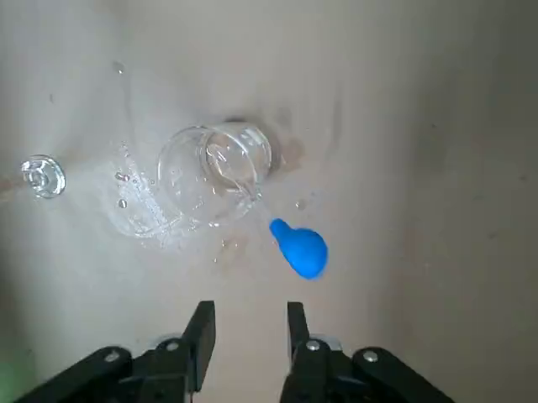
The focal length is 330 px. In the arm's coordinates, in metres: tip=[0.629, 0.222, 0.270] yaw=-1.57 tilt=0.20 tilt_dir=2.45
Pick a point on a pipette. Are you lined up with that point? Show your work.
Pipette: at (299, 249)
Where the gripper would land: (278, 231)
Error right in the image ~ 0.020 m
Error up in the image ~ 0.009 m, ignoring height (the point only appears below the landing spot because of the viewpoint)
Image right, in the arm's axes = (cos(yaw), sin(yaw)) = (cos(-1.57), sin(-1.57)) = (0.001, -1.000)
Image up, in the arm's axes = (-sin(yaw), cos(yaw)) = (1.000, 0.001)
Move = error right * image right + error up * image up = 0.020 * (0.001, -1.000) + 0.009 * (1.000, 0.001) = (0.009, -0.020) m
New position = tip + move = (0.629, 0.222) + (0.009, -0.020) = (0.638, 0.202) m
Length of the move = sqrt(0.009**2 + (-0.020)**2) = 0.022 m
Lined up (within 0.02 m)? 0.022 >= 0.02, so no
